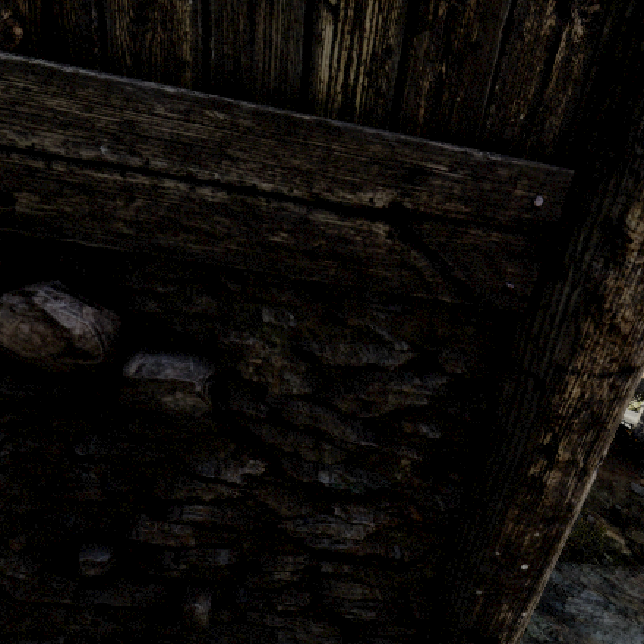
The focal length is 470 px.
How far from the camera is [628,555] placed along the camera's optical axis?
4032 mm

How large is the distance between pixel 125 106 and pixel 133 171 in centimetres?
15

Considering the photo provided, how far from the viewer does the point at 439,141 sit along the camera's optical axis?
1.30 m

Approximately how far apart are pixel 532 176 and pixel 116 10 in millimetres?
1086

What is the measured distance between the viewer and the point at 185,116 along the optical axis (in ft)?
3.89

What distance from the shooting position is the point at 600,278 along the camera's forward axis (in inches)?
53.3

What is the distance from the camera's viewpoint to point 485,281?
140 centimetres

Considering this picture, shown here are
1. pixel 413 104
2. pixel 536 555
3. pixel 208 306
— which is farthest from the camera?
pixel 536 555

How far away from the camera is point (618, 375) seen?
4.74ft

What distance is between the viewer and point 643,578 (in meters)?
3.84

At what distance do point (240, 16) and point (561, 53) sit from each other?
31.0 inches

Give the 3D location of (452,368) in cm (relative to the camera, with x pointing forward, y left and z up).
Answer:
(156, -44, -16)

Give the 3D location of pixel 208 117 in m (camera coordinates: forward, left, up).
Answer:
(1.19, 0.28, 0.49)

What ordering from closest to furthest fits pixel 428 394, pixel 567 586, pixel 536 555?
pixel 428 394 < pixel 536 555 < pixel 567 586

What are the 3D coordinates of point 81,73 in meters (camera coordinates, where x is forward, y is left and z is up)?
(1.14, 0.56, 0.56)

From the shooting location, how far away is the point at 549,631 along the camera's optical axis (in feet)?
10.4

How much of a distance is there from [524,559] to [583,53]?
1.63 meters

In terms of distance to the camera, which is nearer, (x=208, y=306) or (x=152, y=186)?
(x=152, y=186)

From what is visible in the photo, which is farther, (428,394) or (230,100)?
(428,394)

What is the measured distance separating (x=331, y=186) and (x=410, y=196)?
0.21 m

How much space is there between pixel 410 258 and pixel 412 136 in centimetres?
31

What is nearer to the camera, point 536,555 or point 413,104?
point 413,104

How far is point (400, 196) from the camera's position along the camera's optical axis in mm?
1293
